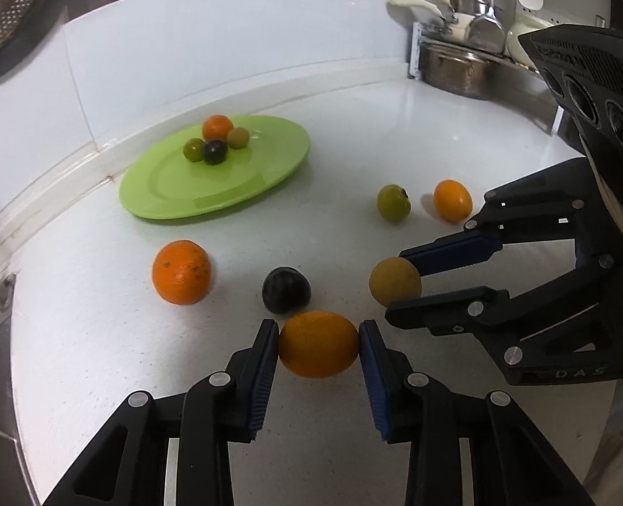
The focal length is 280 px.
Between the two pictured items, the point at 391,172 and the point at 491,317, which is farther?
the point at 391,172

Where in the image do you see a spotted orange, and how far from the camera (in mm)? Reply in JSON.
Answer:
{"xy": [181, 272], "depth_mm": 151}

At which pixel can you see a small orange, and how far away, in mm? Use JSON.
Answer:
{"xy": [452, 201], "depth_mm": 196}

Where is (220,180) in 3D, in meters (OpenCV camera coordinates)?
(-0.090, -0.072, 0.262)

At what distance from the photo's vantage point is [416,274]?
138mm

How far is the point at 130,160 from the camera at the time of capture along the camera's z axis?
317mm

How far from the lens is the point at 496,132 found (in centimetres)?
36.6

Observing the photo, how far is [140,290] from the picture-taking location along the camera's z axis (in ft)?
0.59

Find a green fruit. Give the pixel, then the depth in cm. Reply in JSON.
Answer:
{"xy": [392, 201], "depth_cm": 20.0}

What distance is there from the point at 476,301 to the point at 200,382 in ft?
0.35

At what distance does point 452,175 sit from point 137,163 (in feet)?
1.20

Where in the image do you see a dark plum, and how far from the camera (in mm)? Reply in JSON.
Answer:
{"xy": [285, 289], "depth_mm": 151}

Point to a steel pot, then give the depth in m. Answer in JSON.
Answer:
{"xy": [457, 70], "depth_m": 0.473}

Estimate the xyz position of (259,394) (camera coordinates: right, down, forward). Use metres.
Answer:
(-0.017, 0.045, 0.079)

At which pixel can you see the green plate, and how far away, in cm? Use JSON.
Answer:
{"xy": [248, 175], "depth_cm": 26.3}

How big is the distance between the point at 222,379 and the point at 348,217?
168mm

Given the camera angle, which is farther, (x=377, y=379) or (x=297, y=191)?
(x=297, y=191)

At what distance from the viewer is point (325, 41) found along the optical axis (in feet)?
1.36

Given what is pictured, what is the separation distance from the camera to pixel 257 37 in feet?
1.11

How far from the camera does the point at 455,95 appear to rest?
0.52 meters

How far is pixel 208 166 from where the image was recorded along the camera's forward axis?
0.28 metres

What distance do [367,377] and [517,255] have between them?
0.18 metres

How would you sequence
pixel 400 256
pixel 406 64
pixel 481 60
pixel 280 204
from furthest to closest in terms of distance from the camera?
pixel 406 64 > pixel 481 60 > pixel 280 204 > pixel 400 256
